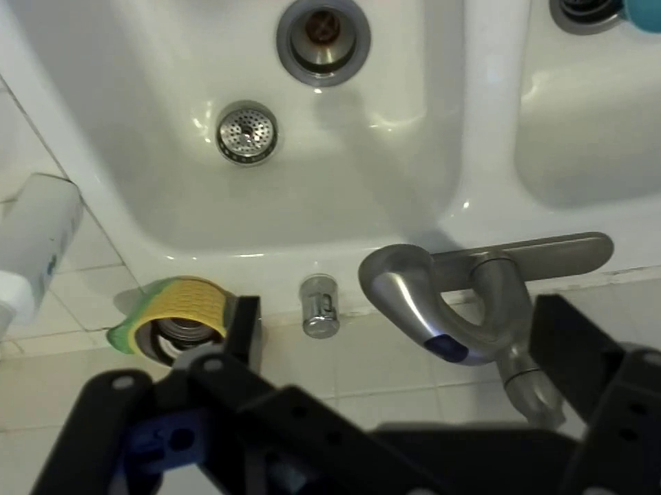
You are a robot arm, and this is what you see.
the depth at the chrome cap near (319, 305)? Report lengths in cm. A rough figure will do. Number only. 55
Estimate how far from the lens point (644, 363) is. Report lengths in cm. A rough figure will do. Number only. 12
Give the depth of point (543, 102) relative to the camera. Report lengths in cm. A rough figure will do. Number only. 65
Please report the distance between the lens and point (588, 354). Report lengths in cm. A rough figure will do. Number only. 13
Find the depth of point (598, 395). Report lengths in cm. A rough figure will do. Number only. 13
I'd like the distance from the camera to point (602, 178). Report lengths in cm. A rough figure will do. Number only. 57
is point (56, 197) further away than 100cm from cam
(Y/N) N
